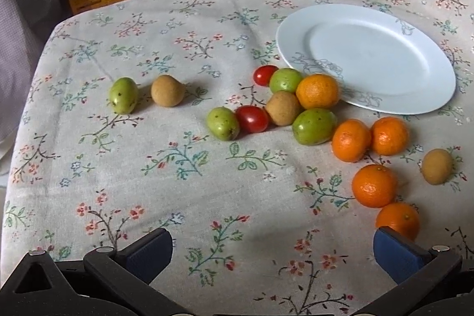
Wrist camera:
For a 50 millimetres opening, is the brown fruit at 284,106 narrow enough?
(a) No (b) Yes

(b)

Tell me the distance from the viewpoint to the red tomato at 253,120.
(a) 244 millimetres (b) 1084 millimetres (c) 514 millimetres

(a)

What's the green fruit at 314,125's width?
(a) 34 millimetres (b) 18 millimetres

(a)

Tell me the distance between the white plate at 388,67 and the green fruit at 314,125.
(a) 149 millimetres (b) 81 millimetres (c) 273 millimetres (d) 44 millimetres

(a)

